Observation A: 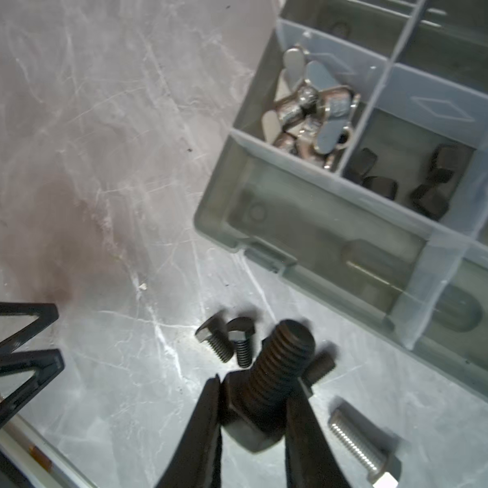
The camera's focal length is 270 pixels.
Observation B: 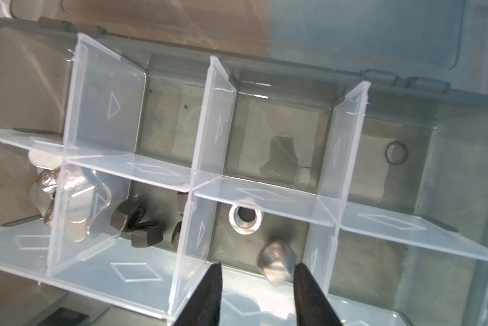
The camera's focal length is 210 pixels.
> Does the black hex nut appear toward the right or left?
Left.
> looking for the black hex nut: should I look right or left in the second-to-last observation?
Right.
